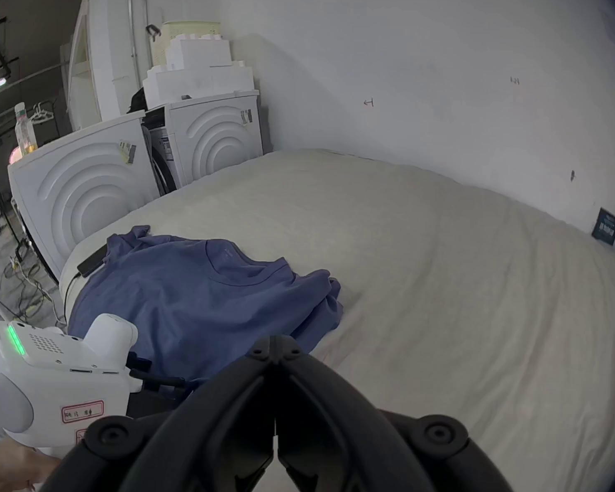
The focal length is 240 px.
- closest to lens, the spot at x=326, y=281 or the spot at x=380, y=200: The spot at x=326, y=281
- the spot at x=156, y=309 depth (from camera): 32 cm
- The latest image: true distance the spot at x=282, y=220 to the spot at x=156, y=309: 33 cm
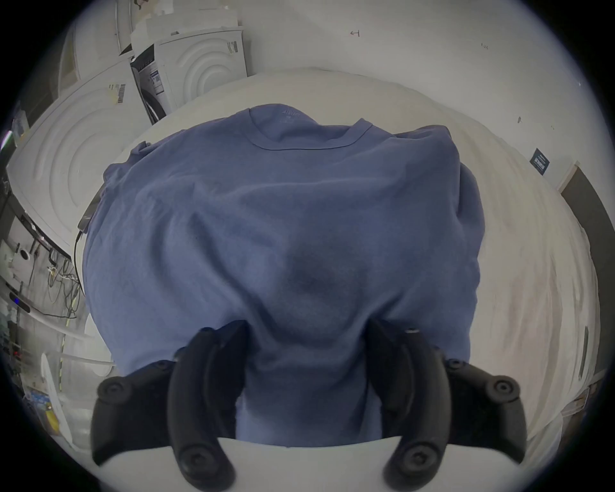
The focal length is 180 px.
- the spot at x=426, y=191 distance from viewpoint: 16 cm
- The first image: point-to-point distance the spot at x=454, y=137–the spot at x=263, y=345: 106 cm
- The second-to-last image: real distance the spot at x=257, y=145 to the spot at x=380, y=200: 90 cm
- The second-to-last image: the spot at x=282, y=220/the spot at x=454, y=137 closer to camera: The spot at x=282, y=220
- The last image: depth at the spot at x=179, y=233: 17 cm
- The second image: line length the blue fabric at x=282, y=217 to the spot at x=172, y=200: 16 cm
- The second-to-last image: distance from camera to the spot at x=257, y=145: 123 cm
